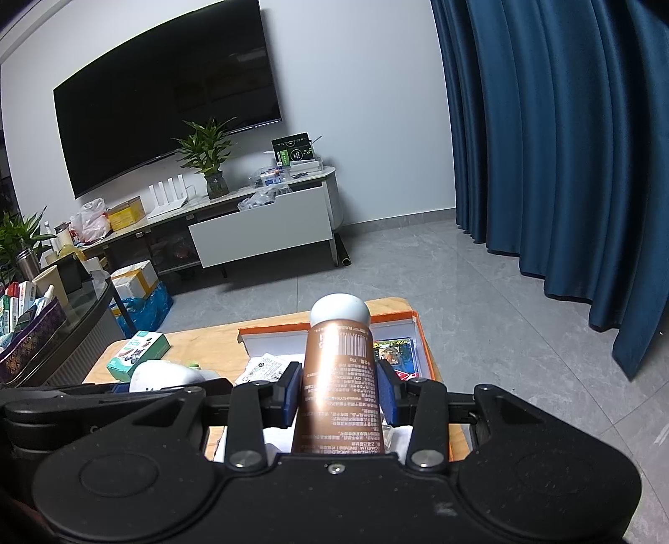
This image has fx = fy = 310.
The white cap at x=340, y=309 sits 0.15 meters from the camera.
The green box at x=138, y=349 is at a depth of 0.42 meters.
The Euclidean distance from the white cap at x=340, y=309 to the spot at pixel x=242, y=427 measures 0.08 meters.
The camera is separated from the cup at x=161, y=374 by 0.16 meters.
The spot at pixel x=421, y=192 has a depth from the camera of 1.69 meters.
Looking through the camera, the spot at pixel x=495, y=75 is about 0.91 meters away.
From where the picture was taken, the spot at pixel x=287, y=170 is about 1.42 meters away.
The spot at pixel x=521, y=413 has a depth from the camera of 0.07 meters.
